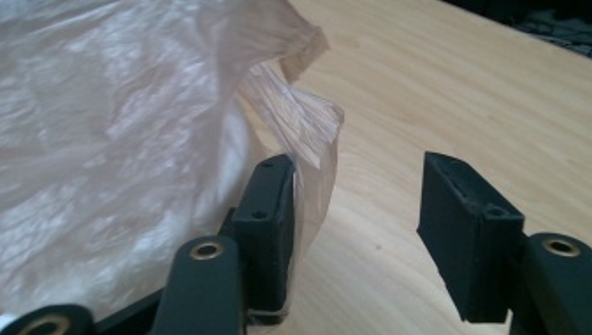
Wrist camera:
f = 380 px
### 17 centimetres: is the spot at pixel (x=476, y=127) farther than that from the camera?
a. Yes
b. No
a

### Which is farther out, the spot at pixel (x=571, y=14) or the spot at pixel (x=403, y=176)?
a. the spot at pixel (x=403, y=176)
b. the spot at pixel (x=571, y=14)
b

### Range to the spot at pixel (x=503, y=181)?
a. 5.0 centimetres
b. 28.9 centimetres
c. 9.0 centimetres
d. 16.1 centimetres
b

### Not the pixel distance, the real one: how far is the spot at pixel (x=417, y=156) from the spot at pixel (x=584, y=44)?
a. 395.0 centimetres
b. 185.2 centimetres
b

